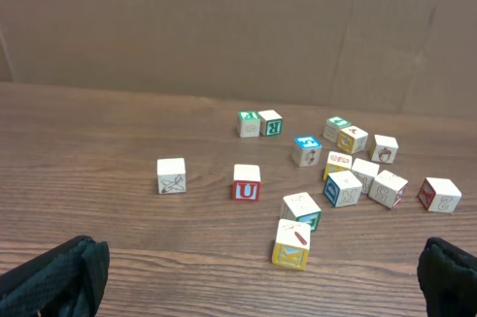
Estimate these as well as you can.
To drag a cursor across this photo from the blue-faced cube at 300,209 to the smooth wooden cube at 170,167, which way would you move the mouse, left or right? left
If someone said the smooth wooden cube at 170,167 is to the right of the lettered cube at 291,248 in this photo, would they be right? no
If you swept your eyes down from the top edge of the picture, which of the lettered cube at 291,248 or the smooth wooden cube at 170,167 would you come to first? the smooth wooden cube
